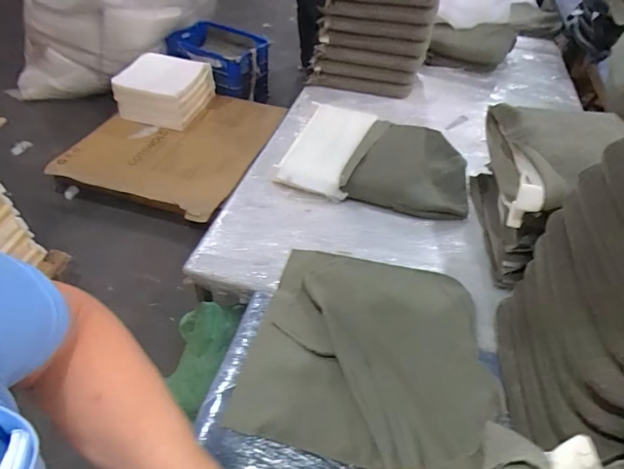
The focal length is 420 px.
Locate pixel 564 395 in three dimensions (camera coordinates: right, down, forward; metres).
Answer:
(0.389, 0.248, 0.641)

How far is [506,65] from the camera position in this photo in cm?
203.8

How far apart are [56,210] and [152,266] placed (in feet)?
2.156

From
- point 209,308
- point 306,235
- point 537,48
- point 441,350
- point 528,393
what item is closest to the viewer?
point 528,393

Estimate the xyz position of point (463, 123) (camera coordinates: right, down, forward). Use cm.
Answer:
(60.6, -44.3, 166.0)

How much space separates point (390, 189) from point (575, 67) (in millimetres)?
1903

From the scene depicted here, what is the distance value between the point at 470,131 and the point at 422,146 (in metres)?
0.319

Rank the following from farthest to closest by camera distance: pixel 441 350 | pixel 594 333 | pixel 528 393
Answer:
pixel 441 350 > pixel 528 393 > pixel 594 333

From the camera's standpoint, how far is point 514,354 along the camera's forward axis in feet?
2.810

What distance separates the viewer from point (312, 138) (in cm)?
141.6

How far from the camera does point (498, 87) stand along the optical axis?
193.9 centimetres

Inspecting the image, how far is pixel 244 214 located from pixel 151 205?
3.560 ft

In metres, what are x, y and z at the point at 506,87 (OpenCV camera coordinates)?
(0.904, -0.685, 1.938)

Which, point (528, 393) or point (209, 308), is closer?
point (528, 393)

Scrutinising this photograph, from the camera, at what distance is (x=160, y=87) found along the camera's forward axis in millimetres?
2444

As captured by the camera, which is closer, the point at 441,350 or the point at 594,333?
the point at 594,333

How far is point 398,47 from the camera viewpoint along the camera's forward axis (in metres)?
1.658

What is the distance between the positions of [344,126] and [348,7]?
53.9 cm

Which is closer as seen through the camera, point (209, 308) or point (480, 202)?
point (209, 308)

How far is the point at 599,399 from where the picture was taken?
601 millimetres

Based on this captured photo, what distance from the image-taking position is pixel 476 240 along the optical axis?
3.810ft

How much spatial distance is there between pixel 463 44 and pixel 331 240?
1.484 meters

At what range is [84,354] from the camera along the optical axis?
1.155 feet
